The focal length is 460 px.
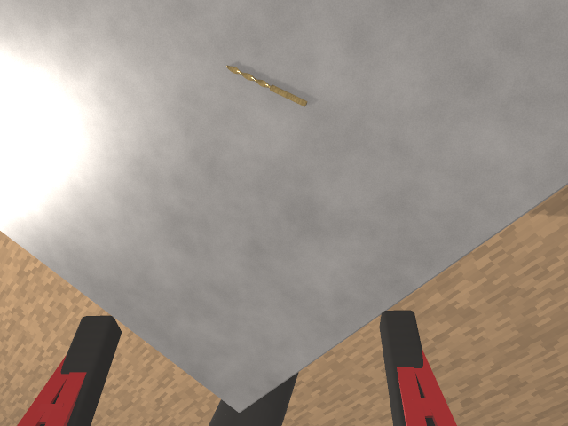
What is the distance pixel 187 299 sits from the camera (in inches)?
15.85

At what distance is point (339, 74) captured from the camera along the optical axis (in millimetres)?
278

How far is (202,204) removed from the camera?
0.351 meters

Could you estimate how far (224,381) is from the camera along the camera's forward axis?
0.440 m

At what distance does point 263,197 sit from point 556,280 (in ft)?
3.959

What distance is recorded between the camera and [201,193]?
0.347 meters

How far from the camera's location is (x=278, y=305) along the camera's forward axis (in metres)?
0.378

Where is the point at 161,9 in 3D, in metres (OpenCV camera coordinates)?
(-0.076, -0.128, 0.290)

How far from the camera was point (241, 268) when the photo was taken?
370mm

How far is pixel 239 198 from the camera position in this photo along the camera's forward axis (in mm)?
340

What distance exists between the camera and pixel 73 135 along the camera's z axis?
35.4 centimetres

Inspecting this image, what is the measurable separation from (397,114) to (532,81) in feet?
0.253

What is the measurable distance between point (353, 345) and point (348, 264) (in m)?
1.289

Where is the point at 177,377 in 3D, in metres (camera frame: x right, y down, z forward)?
(-0.432, 0.668, 1.875)

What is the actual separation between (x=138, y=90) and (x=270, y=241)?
142mm

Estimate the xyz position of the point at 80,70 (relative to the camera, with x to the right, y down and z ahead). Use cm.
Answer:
(-14.2, -9.9, 32.6)

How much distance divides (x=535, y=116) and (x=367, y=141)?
9.9 centimetres
